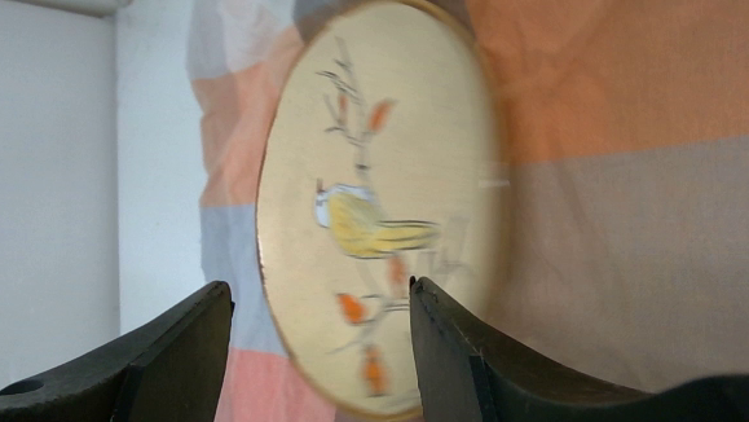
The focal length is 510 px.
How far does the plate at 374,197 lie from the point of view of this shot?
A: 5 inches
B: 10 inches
B
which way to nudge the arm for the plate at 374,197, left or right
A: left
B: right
B
